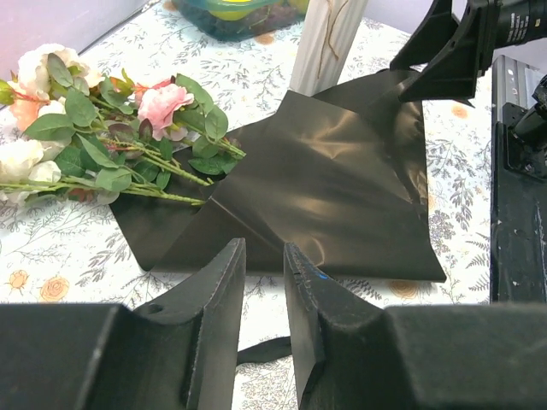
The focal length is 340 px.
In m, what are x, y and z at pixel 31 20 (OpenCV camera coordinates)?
(-0.341, -0.271, 0.480)

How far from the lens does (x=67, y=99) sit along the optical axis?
38.9 cm

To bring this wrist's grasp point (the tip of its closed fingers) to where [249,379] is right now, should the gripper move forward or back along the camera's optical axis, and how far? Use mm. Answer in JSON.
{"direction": "forward", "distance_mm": 181}

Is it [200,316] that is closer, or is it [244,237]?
[200,316]

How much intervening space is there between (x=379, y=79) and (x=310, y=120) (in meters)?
0.221

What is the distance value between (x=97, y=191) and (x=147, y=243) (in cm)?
9.0

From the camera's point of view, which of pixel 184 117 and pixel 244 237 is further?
pixel 184 117

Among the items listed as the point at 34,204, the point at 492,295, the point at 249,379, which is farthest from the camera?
the point at 492,295

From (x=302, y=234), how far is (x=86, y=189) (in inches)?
9.94

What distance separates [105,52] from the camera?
0.567 meters

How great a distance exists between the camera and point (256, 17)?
2.039ft

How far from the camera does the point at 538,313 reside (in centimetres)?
3.5

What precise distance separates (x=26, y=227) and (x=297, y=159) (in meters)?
0.326

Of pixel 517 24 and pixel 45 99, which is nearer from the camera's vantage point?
pixel 517 24

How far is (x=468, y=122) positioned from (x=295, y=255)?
0.646m

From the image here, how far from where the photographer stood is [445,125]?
1.981ft

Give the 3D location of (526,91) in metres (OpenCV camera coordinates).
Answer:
(0.561, -0.251, 0.714)

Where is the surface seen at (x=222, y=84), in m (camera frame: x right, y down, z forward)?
(-0.075, -0.210, 0.568)

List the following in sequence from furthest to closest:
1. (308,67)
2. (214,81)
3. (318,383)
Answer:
(214,81), (308,67), (318,383)

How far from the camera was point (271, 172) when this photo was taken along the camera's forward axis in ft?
1.308

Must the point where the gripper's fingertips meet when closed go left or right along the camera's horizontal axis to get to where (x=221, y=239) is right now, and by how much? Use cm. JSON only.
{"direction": "left", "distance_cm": 4.4}

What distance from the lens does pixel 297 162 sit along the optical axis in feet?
1.377

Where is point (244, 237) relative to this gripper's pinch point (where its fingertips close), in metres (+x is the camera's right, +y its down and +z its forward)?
(-0.021, 0.012, 0.198)

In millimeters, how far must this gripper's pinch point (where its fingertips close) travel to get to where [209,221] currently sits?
198

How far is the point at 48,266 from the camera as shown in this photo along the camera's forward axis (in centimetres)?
35.8

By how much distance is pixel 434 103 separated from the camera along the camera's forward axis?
0.637m

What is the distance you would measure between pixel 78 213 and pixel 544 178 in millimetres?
720
